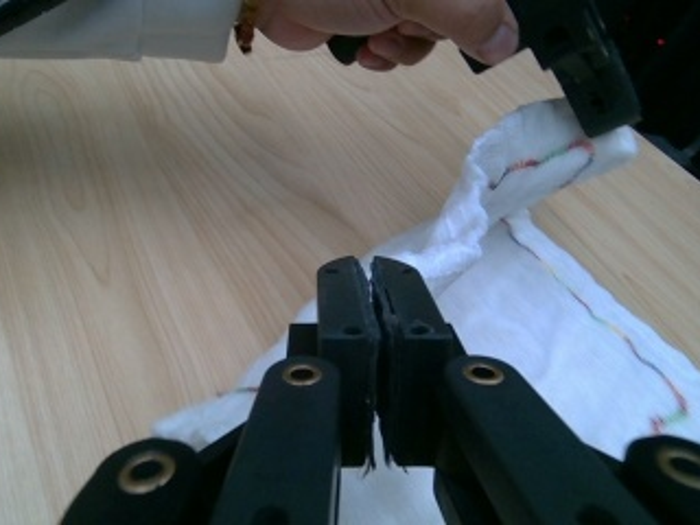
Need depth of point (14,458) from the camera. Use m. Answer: Roughly 0.160 meters.
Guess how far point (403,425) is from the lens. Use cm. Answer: Roughly 7.8 centimeters.
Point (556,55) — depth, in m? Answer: Roughly 0.200 meters.
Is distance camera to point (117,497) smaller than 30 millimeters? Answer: No.
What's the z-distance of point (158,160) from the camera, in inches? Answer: Roughly 10.6 inches.
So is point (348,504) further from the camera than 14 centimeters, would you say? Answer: Yes.
